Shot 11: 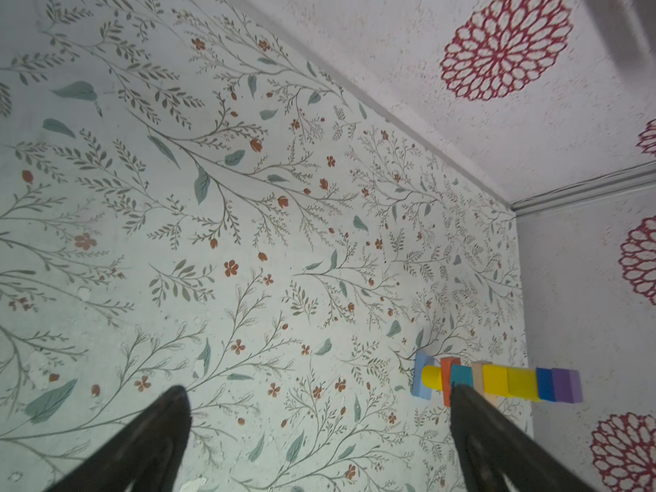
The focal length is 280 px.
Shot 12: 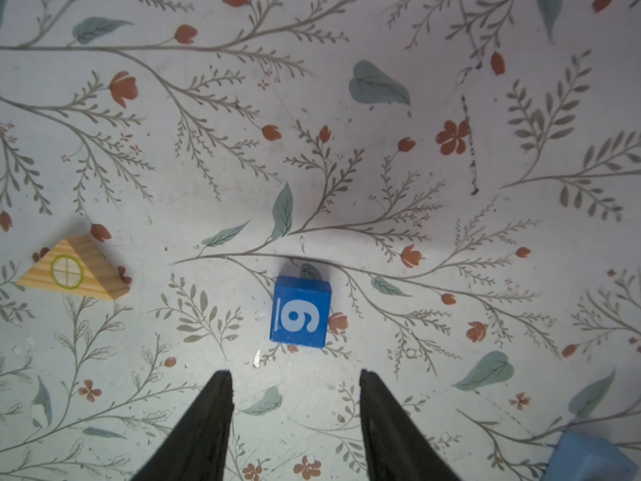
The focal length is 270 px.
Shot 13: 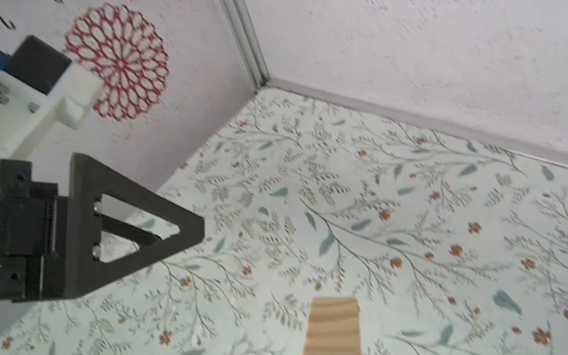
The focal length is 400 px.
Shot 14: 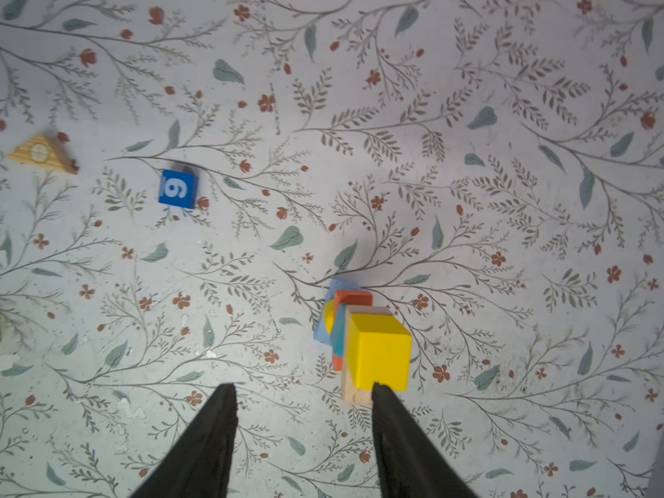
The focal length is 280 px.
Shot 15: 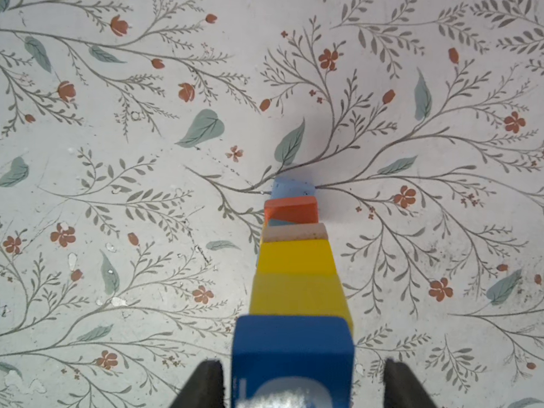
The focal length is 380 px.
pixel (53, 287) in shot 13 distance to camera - 20.3 cm
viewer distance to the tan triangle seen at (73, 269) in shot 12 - 13.0 cm
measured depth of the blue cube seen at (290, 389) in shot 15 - 9.2 cm
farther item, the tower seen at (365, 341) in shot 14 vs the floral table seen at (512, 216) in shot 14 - the floral table
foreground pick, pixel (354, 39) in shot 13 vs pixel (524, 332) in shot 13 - pixel (524, 332) in shot 13
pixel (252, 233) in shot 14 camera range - 27.2 cm
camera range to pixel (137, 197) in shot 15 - 27.1 cm
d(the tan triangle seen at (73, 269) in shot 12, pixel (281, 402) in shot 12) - 13.6 cm
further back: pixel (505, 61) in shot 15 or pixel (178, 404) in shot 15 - pixel (505, 61) in shot 15
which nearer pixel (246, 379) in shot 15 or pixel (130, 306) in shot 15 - pixel (246, 379) in shot 15
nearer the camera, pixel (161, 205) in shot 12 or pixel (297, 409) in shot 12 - pixel (161, 205) in shot 12
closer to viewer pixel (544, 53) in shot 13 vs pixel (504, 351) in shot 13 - pixel (504, 351) in shot 13
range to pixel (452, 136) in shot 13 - 58.8 cm
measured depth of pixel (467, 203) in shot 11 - 62.9 cm
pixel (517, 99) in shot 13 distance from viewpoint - 53.5 cm
